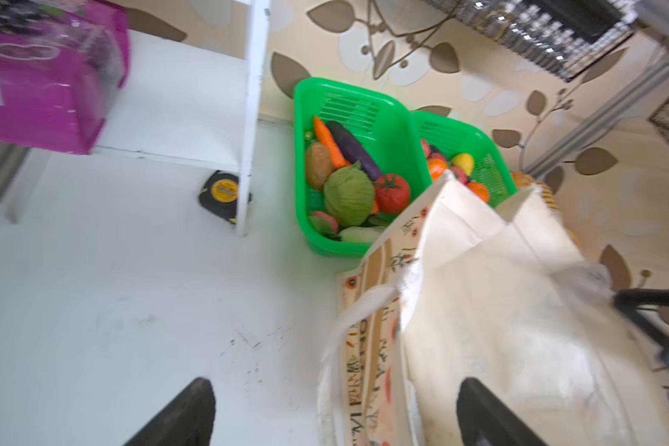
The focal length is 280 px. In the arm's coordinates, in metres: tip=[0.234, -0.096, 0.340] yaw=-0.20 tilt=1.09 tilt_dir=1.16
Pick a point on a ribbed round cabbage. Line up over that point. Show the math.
Ribbed round cabbage: at (349, 195)
Where the gripper would land: (237, 423)
Error right in the image ≈ 0.116 m
Error up in the image ≈ 0.299 m
Image right, in the arm's axes = (cos(yaw), sin(yaw)) = (cos(-0.20), sin(-0.20)) = (0.980, -0.199)
Image up, in the arm's axes = (-sin(yaw), cos(yaw)) = (0.199, 0.980)
Move = error right * image right + error up * image up = 0.116 * (0.980, -0.199) + 0.299 * (0.199, 0.980) = (0.173, 0.270) m
Target = tip + move = (0.234, -0.096) + (0.173, 0.270) = (0.407, 0.174) m
Distance to move = sqrt(0.173^2 + 0.270^2) = 0.321 m
Lined up before moving (within 0.02 m)? 0.321 >= 0.02, so no
